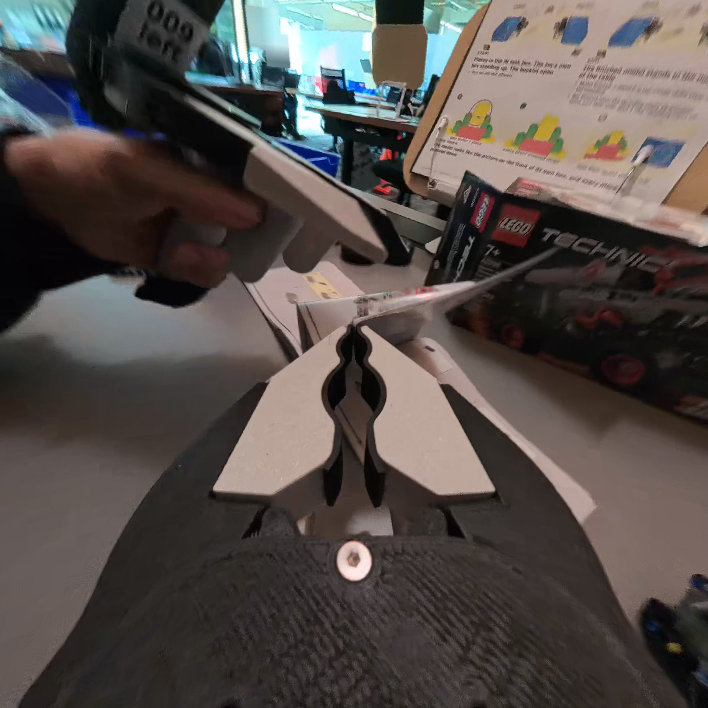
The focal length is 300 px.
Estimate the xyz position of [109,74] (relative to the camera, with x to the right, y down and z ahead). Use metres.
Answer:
(-0.098, -0.113, 0.120)

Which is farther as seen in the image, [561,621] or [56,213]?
[56,213]

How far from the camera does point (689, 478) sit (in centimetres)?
22.8

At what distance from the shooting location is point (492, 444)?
0.075m

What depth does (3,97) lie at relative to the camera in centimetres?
53.9

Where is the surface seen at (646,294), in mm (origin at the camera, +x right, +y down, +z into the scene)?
(236, -48, 240)

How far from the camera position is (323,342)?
11.6cm

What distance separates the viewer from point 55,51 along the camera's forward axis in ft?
3.242

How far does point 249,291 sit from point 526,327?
1.005ft

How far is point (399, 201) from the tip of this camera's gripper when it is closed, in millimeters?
2520

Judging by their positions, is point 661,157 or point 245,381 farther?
point 661,157

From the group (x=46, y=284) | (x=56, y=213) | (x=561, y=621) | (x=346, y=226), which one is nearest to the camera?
(x=561, y=621)

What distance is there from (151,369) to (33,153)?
0.150 meters

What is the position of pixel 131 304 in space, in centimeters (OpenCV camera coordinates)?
(-23.0, -5.1, 30.7)

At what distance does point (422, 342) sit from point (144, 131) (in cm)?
24.9

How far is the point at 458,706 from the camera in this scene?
37 mm

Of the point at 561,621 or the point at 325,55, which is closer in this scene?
the point at 561,621

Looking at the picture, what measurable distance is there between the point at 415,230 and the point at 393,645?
60.6 cm

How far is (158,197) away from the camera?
140 mm

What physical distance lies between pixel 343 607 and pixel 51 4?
615.6 centimetres

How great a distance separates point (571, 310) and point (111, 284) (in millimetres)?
475

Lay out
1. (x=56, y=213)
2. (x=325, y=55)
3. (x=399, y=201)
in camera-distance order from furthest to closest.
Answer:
1. (x=325, y=55)
2. (x=399, y=201)
3. (x=56, y=213)

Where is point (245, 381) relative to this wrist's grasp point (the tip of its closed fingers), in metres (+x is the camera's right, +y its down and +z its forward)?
(-0.091, 0.038, 0.097)

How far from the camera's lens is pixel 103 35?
0.446ft

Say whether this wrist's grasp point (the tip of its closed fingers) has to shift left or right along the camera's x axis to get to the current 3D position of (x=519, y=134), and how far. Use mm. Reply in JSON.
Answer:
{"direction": "right", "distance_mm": 200}

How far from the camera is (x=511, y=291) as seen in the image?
29.3 centimetres

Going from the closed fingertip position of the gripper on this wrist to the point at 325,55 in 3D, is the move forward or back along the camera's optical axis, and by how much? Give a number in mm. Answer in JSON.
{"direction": "forward", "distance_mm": 4244}
